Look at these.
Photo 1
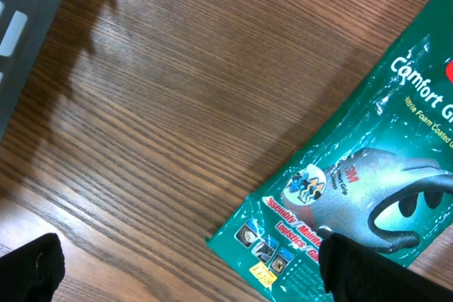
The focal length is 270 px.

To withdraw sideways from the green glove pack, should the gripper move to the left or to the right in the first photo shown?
left
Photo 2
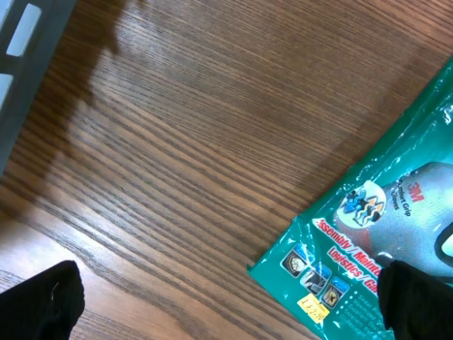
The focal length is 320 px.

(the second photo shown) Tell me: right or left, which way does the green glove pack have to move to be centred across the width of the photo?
left
